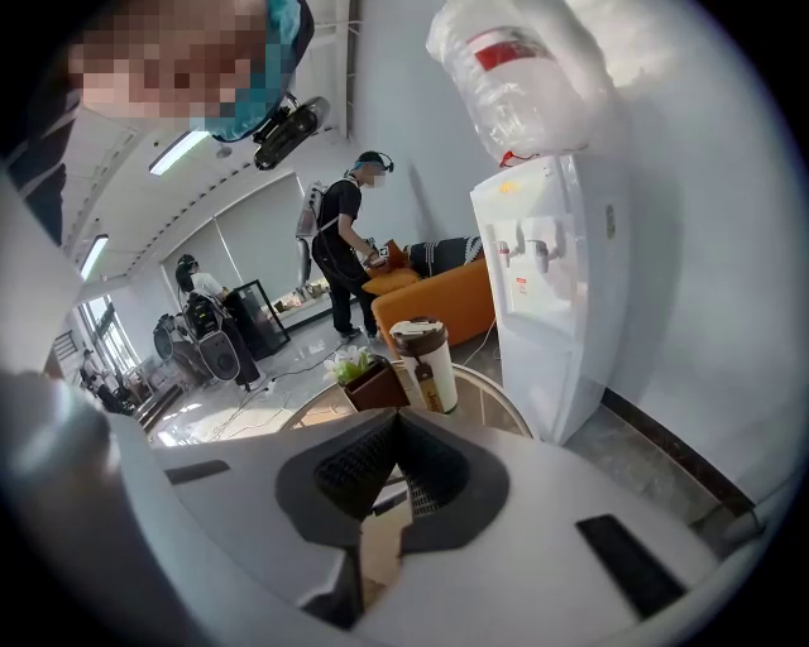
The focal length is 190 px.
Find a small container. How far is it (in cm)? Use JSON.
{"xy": [420, 340], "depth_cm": 27.6}
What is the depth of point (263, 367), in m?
2.14
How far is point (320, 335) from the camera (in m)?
2.47
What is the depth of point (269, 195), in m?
2.51
